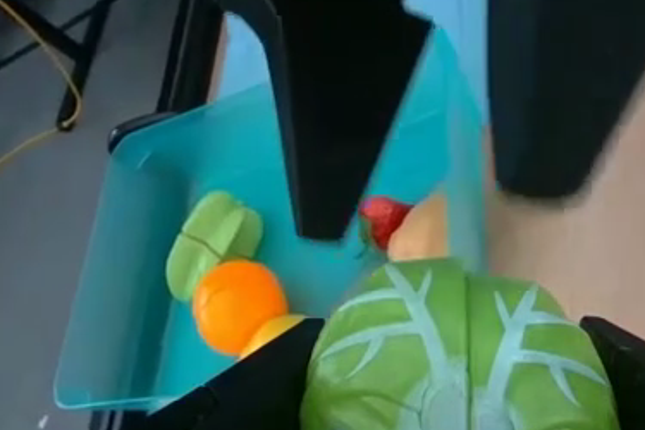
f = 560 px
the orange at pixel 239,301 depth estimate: 30.8 centimetres
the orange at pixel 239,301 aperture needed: 5.2 centimetres
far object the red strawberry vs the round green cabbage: the red strawberry
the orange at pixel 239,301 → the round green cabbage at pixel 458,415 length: 25.6 centimetres
